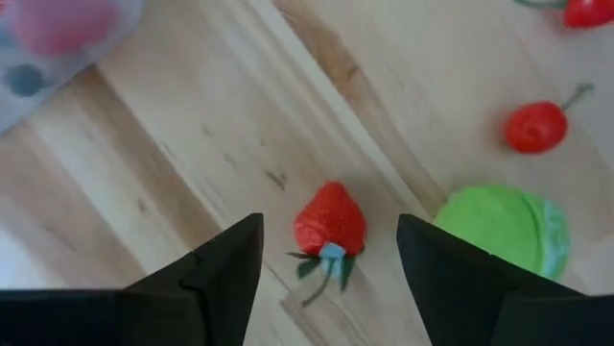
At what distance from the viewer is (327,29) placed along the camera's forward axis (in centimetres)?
15.2

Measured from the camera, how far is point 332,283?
15.9cm

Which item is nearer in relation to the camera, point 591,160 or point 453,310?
point 453,310

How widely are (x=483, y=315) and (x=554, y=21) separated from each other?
165mm

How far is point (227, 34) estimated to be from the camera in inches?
5.95

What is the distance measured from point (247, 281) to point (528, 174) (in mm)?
151

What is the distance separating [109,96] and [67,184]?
4.8cm

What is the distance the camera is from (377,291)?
160 mm

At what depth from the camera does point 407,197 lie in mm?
157

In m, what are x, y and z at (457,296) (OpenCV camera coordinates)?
(0.035, 0.028, 0.073)

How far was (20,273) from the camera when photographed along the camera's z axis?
0.155m

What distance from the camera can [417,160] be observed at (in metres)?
0.156

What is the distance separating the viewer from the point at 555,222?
12.0cm

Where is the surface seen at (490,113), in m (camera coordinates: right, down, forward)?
(0.092, -0.032, 0.156)

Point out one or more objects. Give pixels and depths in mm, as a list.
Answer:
- strawberry (328,221): 127 mm

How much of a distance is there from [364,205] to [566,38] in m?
0.133

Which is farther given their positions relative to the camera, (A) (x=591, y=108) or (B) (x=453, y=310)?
(A) (x=591, y=108)
